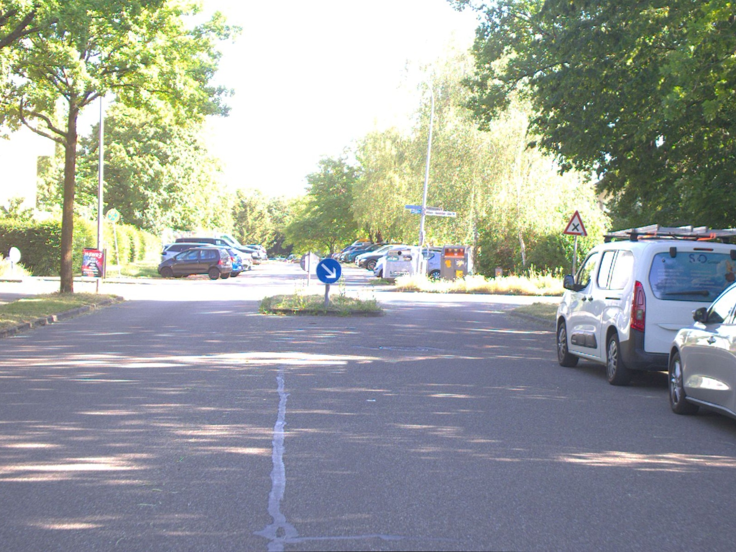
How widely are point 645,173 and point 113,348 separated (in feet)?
39.2

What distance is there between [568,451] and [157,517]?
4449mm

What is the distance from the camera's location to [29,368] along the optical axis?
20385 mm

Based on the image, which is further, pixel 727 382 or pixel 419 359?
pixel 419 359

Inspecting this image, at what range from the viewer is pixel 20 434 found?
43.2ft

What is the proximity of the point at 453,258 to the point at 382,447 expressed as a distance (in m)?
61.2

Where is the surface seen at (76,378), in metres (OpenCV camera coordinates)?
(-3.48, 1.22, 18.82)

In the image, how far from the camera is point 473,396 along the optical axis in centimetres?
1688

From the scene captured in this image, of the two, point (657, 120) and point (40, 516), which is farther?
point (657, 120)

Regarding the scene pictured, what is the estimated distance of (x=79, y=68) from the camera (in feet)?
138

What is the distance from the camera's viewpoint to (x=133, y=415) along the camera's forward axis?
1474 centimetres

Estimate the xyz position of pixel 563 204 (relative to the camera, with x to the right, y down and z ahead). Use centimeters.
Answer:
(845, -307, 6815)

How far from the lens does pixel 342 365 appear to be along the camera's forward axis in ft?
68.0

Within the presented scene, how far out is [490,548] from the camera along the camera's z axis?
8296 millimetres

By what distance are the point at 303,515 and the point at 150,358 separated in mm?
13301

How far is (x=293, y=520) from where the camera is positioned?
908 centimetres

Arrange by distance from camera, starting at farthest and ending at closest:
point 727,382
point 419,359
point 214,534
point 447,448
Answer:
1. point 419,359
2. point 727,382
3. point 447,448
4. point 214,534

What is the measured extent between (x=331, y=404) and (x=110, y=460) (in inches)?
178

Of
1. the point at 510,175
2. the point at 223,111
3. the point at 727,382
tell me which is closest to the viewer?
the point at 727,382

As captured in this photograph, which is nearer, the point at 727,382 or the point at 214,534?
the point at 214,534

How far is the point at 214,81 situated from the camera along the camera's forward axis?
43.0 metres

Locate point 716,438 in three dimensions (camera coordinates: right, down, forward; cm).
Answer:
(307, 142, 1385)

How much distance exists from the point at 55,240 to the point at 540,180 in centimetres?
2327
